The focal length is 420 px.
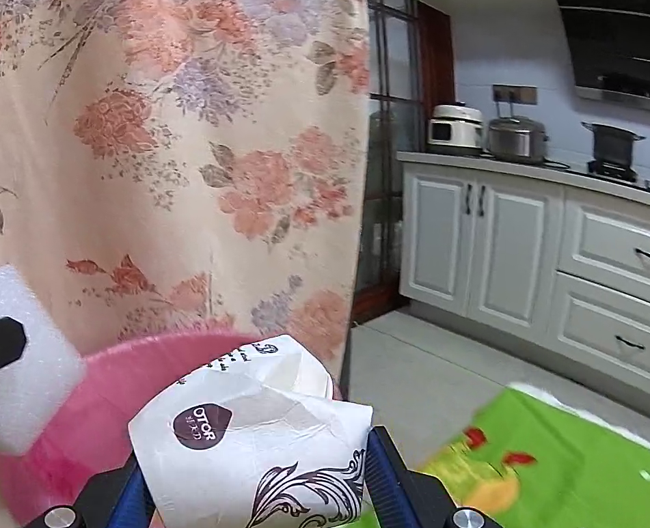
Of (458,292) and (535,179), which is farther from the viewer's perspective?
(458,292)

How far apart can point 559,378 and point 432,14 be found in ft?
6.312

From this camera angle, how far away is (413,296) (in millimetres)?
2014

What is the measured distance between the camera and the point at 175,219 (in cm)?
40.0

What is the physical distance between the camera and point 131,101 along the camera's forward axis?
34.8 cm

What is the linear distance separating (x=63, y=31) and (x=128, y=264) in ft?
0.852

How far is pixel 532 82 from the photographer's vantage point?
5.956ft

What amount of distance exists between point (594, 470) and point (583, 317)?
4.394 feet

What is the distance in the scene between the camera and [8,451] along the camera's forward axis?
13.0cm

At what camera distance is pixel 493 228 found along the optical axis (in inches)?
63.92

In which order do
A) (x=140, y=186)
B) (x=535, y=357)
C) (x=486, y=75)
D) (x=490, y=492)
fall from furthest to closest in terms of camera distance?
1. (x=486, y=75)
2. (x=535, y=357)
3. (x=140, y=186)
4. (x=490, y=492)

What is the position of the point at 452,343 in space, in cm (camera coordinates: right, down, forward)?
(57.7, 33.7, 181.4)

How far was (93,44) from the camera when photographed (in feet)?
1.063

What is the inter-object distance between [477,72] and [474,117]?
46.6 cm

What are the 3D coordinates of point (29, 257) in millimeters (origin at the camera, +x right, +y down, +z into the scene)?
(-286, -17, 341)

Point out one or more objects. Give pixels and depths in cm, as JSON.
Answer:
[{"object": "crushed white paper cup", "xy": [256, 464], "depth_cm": 9.4}, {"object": "pink bin", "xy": [126, 375], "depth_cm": 34.4}, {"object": "green tablecloth", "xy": [573, 486], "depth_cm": 26.5}]

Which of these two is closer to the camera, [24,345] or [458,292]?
[24,345]

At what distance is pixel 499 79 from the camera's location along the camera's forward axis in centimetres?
195.3
